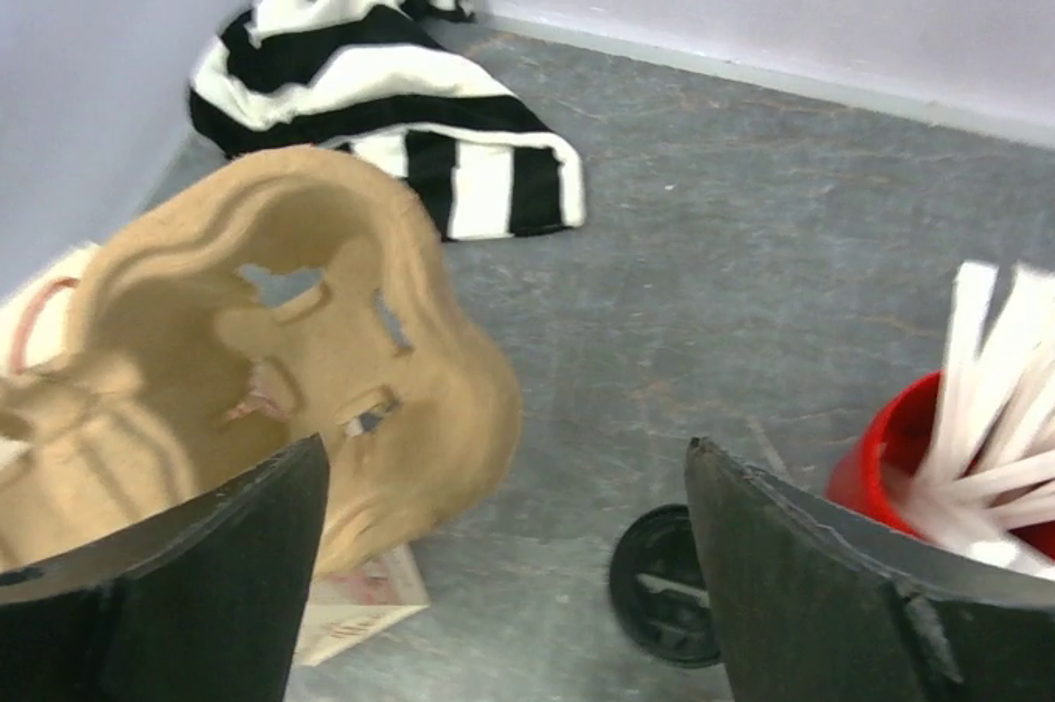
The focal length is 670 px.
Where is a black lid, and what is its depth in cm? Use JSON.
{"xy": [654, 578], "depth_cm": 38.1}
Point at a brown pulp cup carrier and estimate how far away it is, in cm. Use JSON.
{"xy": [125, 412], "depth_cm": 17.6}
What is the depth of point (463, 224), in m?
0.633
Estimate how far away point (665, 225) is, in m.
0.583
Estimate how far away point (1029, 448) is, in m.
0.331
